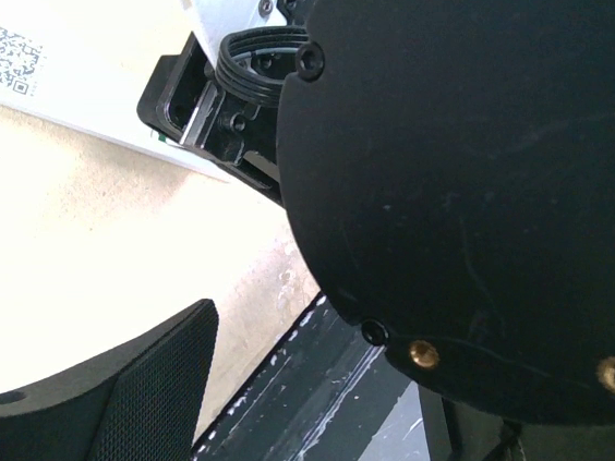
Can you tell how far pixel (x=127, y=319) is from the camera?
(A) 26.7 centimeters
(B) 13.2 centimeters
(C) 54.0 centimeters
(A) 26.7 centimeters
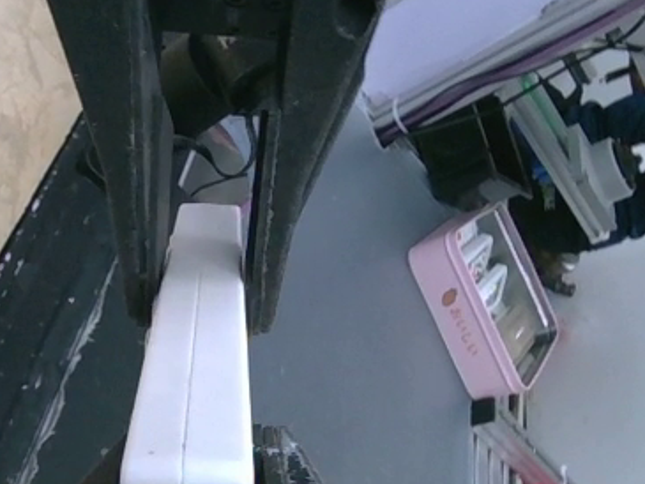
Can you tell how far pixel (x=601, y=191) is from the camera?
(A) 84.7 centimeters
(B) 147.1 centimeters
(B) 147.1 centimeters
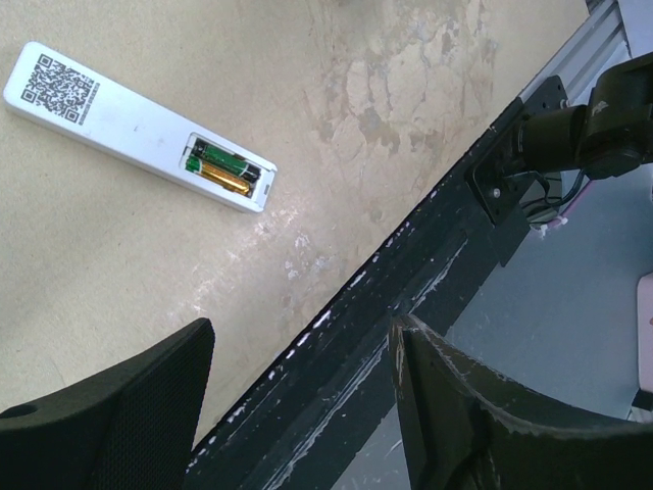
Can you tell how far pixel (x=355, y=35) is from the camera?
(A) 35.1 centimeters
(B) 17.0 centimeters
(A) 35.1 centimeters
